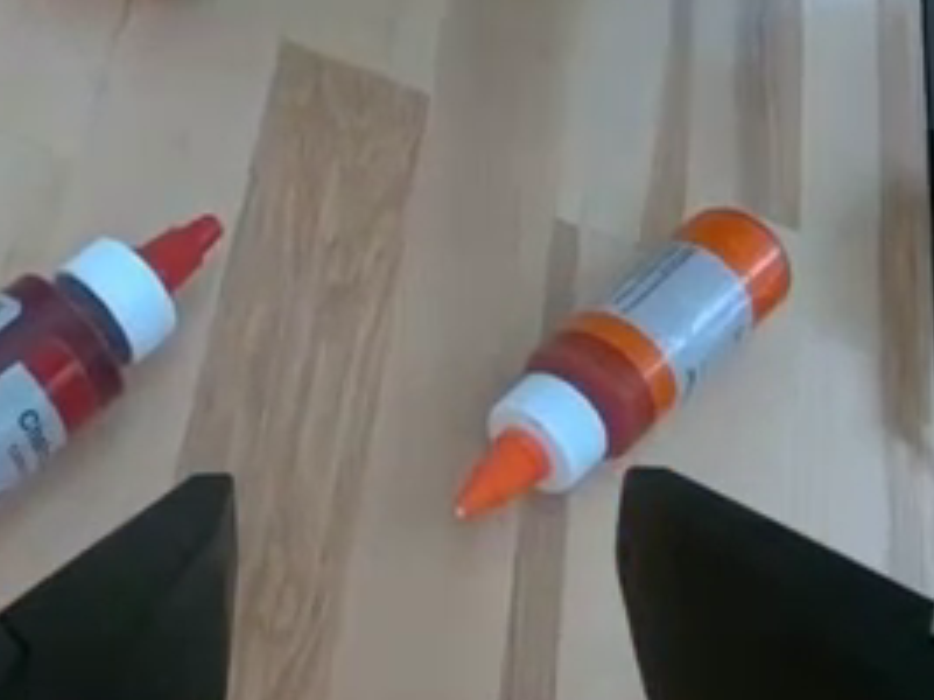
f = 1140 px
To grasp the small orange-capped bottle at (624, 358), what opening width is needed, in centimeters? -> about 3.3 centimeters
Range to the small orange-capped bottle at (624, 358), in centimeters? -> about 28.5 centimeters
